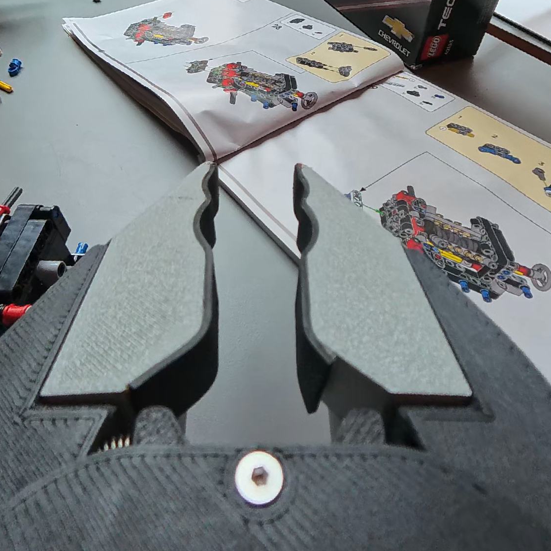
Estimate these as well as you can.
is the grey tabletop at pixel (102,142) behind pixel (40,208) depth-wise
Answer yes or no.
Yes.

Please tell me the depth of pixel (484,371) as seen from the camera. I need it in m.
0.073 meters, roughly.

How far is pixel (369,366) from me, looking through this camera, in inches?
It's about 2.8 inches away.

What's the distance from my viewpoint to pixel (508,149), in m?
Roughly 0.257 meters from the viewpoint.

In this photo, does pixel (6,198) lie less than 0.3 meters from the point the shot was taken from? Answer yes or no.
Yes.

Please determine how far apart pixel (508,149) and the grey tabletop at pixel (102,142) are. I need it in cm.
I get 27.4 centimeters.

